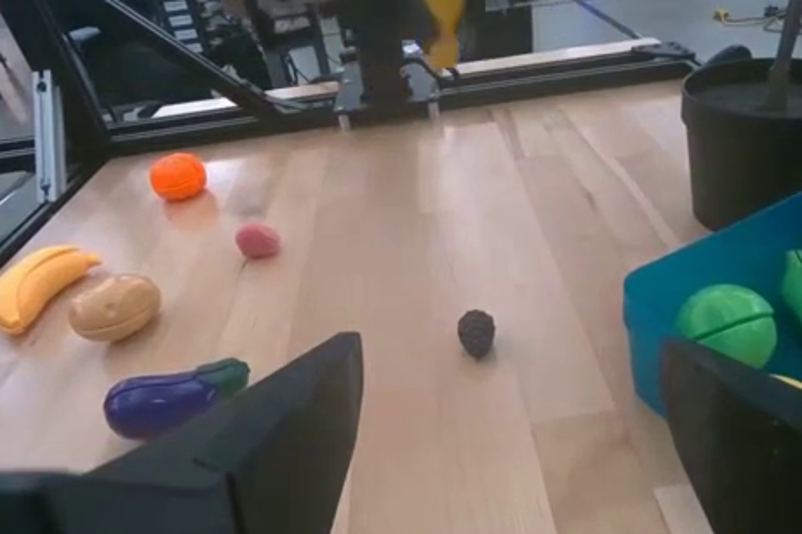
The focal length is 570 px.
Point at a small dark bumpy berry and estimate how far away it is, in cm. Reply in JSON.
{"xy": [475, 326], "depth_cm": 33.9}
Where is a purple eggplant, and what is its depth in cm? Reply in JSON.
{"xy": [153, 402], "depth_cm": 30.3}
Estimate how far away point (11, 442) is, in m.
0.333
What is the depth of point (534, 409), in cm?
31.2
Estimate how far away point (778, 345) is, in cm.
31.5
